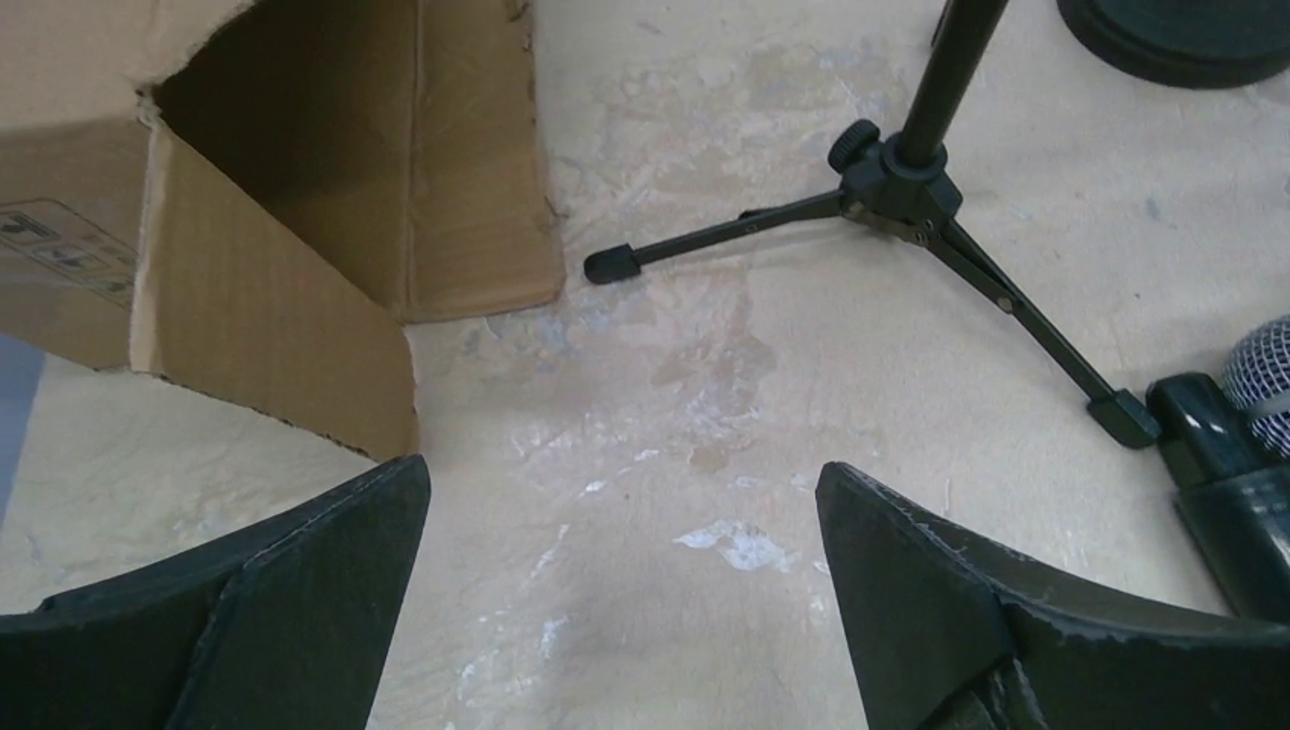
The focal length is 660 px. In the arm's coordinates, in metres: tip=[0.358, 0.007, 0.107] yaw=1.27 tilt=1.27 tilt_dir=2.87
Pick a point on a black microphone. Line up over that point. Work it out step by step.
Black microphone: pixel (1229, 475)
Going straight down, the gripper lands at: (659, 545)
Offset right in the picture ≈ 0.181 m
Offset up in the picture ≈ 0.015 m
Picture right, in the arm's axes = (cos(yaw), sin(yaw)) = (cos(1.27), sin(1.27)) = (0.296, 0.955)
Picture up, in the arm's axes = (-sin(yaw), cos(yaw)) = (-0.955, 0.296)
Move = offset right × picture right + offset up × picture up = 0.181 × (0.296, 0.955) + 0.015 × (-0.955, 0.296) = (0.039, 0.177) m
Target = tip + move = (0.358, 0.007) + (0.039, 0.177) = (0.397, 0.184) m
Length of the move = √(0.039² + 0.177²) = 0.181 m
Lined up to begin with (within 0.02 m)? 0.181 ≥ 0.02, so no
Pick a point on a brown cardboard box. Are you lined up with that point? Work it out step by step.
Brown cardboard box: pixel (230, 128)
Going straight down, the gripper lands at: (659, 545)
Offset right in the picture ≈ -0.212 m
Offset up in the picture ≈ 0.202 m
Picture right, in the arm's axes = (cos(yaw), sin(yaw)) = (cos(1.27), sin(1.27)) = (0.296, 0.955)
Picture up, in the arm's axes = (-sin(yaw), cos(yaw)) = (-0.955, 0.296)
Move = offset right × picture right + offset up × picture up = -0.212 × (0.296, 0.955) + 0.202 × (-0.955, 0.296) = (-0.256, -0.143) m
Target = tip + move = (0.358, 0.007) + (-0.256, -0.143) = (0.102, -0.136) m
Length of the move = √((-0.256)² + (-0.143)²) = 0.293 m
Lined up (within 0.02 m)? 0.293 ≥ 0.02, so no
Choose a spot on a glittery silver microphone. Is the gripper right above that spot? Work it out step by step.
Glittery silver microphone: pixel (1255, 373)
Going straight down, the gripper lands at: (659, 545)
Offset right in the picture ≈ 0.194 m
Offset up in the picture ≈ 0.046 m
Picture right, in the arm's axes = (cos(yaw), sin(yaw)) = (cos(1.27), sin(1.27)) = (0.296, 0.955)
Picture up, in the arm's axes = (-sin(yaw), cos(yaw)) = (-0.955, 0.296)
Move = offset right × picture right + offset up × picture up = 0.194 × (0.296, 0.955) + 0.046 × (-0.955, 0.296) = (0.013, 0.199) m
Target = tip + move = (0.358, 0.007) + (0.013, 0.199) = (0.371, 0.206) m
Length of the move = √(0.013² + 0.199²) = 0.199 m
Lined up (within 0.02 m)? 0.199 ≥ 0.02, so no
